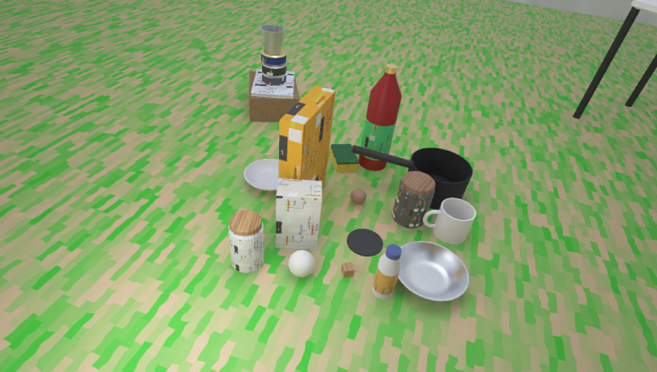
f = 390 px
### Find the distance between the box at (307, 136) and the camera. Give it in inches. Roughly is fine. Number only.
33

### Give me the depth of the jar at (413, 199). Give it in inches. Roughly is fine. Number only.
36

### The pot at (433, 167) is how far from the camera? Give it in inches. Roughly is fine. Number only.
46

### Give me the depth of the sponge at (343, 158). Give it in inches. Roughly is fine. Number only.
45

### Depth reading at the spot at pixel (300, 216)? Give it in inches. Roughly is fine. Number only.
33

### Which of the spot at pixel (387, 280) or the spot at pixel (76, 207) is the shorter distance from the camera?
spot at pixel (387, 280)

